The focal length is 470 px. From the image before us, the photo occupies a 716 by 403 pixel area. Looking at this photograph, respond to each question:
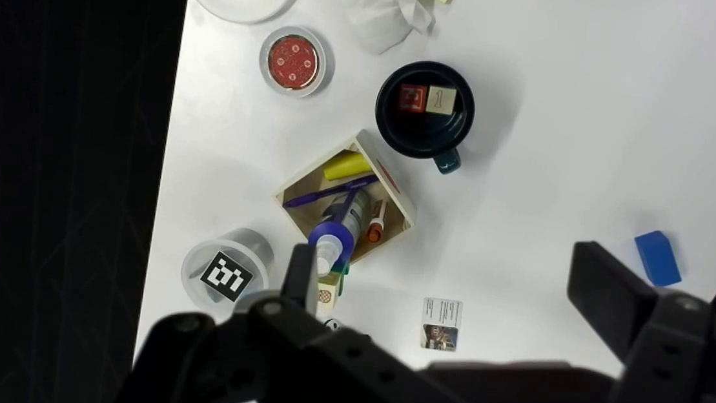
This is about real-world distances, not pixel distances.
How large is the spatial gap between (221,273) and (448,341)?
33.3 cm

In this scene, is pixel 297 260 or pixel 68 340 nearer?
pixel 297 260

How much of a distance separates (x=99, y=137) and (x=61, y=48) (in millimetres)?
281

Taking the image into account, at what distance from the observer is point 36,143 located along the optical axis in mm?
1545

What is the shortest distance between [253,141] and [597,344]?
1.780 feet

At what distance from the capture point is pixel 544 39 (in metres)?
0.538

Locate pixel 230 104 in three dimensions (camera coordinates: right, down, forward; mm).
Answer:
(-169, -128, 622)

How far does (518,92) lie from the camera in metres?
0.561

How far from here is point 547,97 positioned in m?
0.558

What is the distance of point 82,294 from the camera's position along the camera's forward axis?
171.9cm

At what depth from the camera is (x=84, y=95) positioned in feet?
4.805

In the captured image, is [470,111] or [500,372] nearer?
[500,372]

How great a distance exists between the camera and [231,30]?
0.590 meters

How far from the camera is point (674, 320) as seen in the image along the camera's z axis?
10.8 cm

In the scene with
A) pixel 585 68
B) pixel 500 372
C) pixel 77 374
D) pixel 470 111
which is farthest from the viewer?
pixel 77 374

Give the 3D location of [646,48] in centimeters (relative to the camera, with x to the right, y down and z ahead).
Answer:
(32.0, -17.1, 52.5)

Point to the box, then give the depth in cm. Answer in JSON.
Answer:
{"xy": [401, 207], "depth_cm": 57.1}

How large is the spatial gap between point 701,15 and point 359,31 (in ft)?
1.213
